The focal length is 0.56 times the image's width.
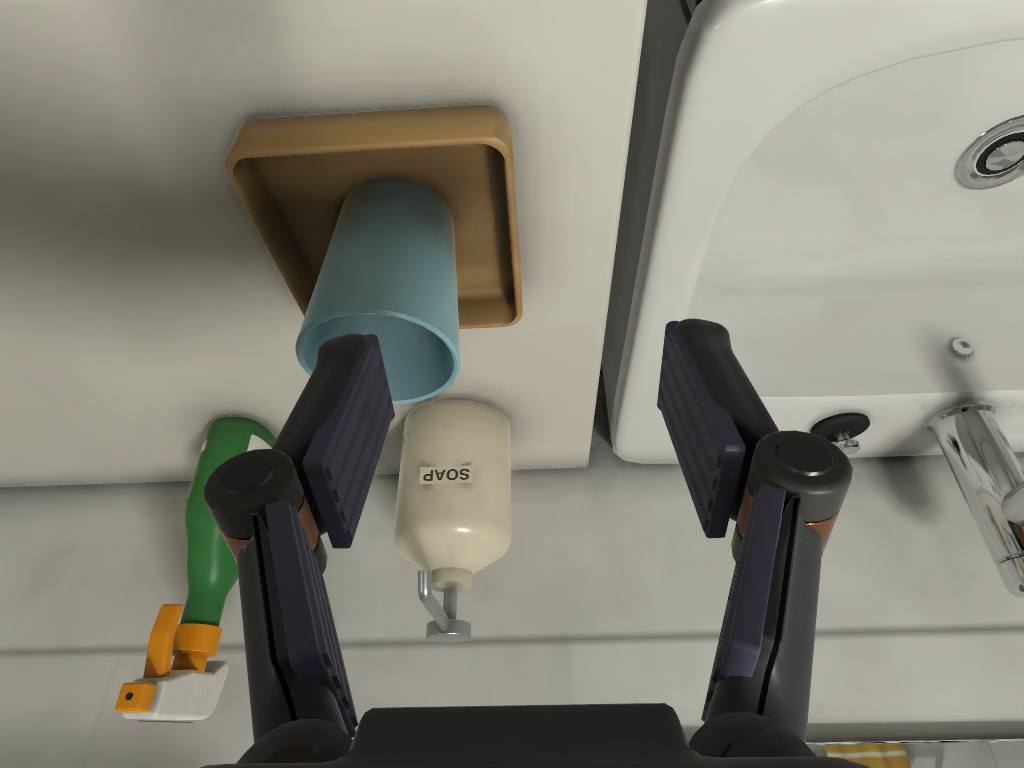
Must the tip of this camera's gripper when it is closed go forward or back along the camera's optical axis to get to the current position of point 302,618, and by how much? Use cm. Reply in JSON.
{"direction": "back", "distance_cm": 5.8}

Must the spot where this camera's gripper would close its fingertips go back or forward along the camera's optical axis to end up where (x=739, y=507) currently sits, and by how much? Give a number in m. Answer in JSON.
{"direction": "back", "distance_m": 0.022}

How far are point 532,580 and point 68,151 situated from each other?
1.483 ft

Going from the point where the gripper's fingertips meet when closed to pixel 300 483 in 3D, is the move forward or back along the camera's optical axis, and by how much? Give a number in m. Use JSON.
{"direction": "back", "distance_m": 0.032}

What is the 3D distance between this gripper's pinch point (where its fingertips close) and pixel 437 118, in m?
0.178

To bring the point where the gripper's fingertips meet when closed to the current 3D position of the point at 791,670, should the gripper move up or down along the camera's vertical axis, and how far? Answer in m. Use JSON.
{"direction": "down", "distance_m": 0.034}

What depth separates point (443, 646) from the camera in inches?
20.15

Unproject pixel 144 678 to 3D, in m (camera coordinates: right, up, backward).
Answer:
(-0.241, -0.193, -0.388)

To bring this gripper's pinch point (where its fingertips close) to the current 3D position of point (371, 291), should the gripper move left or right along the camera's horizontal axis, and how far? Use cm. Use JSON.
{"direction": "left", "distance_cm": 6.1}

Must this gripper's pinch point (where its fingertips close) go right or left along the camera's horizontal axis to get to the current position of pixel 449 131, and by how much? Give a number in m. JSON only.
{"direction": "left", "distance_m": 0.030}

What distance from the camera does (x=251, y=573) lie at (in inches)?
3.65

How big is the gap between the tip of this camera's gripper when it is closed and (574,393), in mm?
347

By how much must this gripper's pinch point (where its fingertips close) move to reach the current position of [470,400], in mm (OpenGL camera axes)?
(-36, -11, -344)

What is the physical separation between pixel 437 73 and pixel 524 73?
0.038m

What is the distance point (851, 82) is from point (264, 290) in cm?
41.9

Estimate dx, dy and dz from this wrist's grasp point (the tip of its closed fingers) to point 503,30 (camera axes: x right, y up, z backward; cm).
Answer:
(-0.6, 14.9, -10.9)

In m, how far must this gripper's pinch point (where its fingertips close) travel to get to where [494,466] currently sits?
0.331

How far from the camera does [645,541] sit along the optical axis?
55.4 centimetres

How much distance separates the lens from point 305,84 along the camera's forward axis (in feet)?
0.864

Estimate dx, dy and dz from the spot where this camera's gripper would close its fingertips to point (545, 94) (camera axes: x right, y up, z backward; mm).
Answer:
(13, 134, -132)
